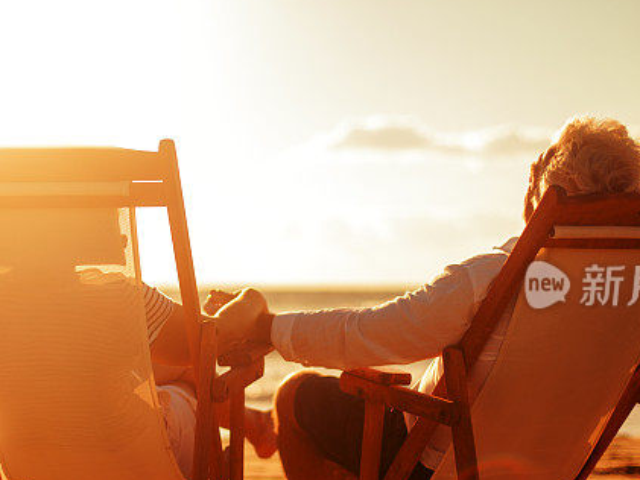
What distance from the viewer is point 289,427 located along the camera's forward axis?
140 inches

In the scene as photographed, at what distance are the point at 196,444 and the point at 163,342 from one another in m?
0.32

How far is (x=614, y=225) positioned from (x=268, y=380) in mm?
12837

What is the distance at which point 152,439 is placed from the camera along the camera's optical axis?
9.29 ft

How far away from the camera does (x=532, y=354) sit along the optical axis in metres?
2.79

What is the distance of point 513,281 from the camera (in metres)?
2.64

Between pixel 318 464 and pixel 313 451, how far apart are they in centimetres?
5

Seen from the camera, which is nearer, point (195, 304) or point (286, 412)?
point (195, 304)

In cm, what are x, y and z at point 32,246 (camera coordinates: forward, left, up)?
(271, 83, -2)

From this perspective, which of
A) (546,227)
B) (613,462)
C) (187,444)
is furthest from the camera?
(613,462)

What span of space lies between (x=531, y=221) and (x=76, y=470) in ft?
5.05

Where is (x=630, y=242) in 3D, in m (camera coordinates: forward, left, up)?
(2.77, -0.87, -0.01)

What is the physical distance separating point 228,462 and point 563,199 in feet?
4.46

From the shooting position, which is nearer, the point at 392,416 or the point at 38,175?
the point at 38,175

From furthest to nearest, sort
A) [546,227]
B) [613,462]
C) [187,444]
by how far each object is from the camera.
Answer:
[613,462], [187,444], [546,227]

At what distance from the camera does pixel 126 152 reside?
260cm

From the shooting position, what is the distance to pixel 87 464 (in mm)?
2863

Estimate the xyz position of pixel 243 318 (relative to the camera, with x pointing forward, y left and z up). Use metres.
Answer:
(3.06, 0.24, -0.25)

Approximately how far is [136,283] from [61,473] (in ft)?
2.21

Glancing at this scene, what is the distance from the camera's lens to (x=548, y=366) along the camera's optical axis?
2.82 metres

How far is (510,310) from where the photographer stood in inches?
109

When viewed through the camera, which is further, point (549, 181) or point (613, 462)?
point (613, 462)

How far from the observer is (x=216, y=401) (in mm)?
2843
